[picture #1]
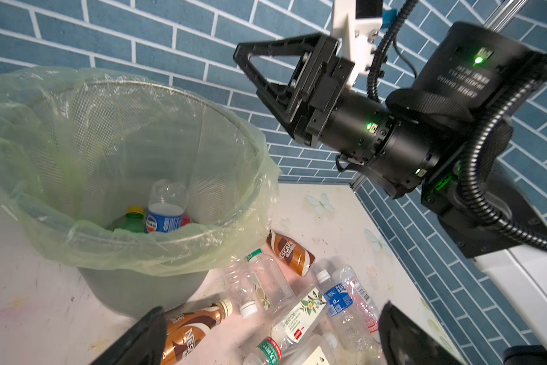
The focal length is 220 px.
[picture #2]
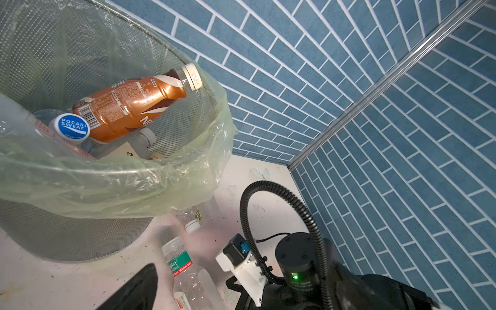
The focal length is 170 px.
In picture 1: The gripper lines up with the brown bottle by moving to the left.
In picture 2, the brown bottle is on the left.
